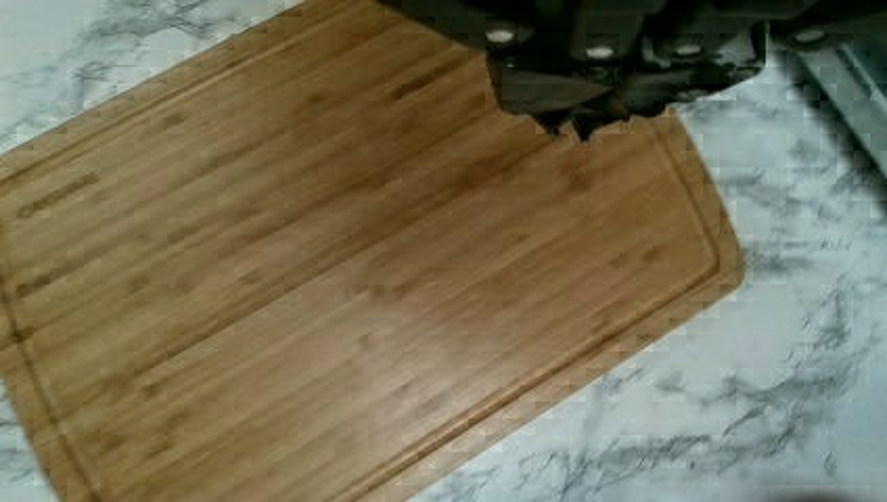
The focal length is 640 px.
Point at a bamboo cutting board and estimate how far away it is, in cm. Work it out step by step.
Pixel: (331, 270)
Edge pixels: (234, 38), (450, 470)
Apparent size = sqrt((450 - 234)**2 + (470 - 38)**2) = 483 px
Real size ~ 29.7 cm
Distance = focal length * real size / apparent size = 640 * 29.7 / 483 = 39.4 cm
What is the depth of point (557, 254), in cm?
39.4
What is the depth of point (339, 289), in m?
0.38
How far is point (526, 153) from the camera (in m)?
0.40
